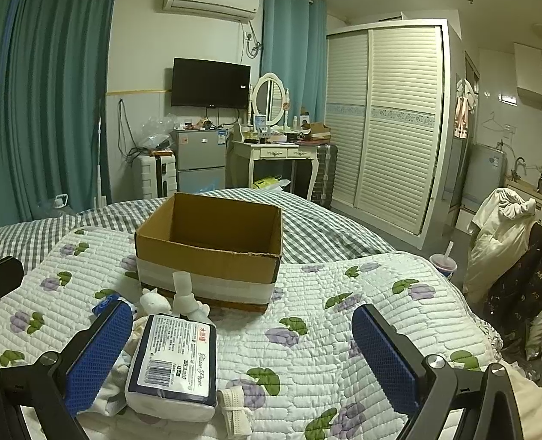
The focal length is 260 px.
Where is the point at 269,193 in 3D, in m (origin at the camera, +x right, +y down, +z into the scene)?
(-0.006, -0.085, 0.863)

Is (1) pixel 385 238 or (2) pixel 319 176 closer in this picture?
(1) pixel 385 238

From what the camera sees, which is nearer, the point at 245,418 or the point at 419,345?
the point at 245,418

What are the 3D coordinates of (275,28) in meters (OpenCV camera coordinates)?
(0.101, -1.916, 2.143)

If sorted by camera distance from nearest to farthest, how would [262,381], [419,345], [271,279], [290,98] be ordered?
[419,345]
[262,381]
[271,279]
[290,98]

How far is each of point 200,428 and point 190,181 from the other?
6.103ft

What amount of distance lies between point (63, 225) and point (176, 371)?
1.700 ft

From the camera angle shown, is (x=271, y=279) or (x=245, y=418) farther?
(x=271, y=279)

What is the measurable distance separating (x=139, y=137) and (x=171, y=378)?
6.946 ft

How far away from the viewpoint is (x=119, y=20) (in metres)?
1.422

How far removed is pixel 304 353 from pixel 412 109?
2.274 m

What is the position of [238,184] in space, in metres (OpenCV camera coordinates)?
(-0.283, -0.310, 2.282)

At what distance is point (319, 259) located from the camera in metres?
0.551

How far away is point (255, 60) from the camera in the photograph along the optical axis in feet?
7.256

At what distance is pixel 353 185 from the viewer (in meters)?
2.624

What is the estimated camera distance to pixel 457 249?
6.933 ft

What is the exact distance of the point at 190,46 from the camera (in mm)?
1844

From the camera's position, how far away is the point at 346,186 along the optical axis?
8.887 feet

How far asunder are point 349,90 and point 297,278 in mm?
2538

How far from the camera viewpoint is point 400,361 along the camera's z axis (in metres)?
0.070

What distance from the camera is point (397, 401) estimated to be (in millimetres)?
64

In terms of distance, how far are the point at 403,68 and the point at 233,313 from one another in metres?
2.418

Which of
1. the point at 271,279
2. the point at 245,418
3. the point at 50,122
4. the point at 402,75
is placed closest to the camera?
the point at 245,418
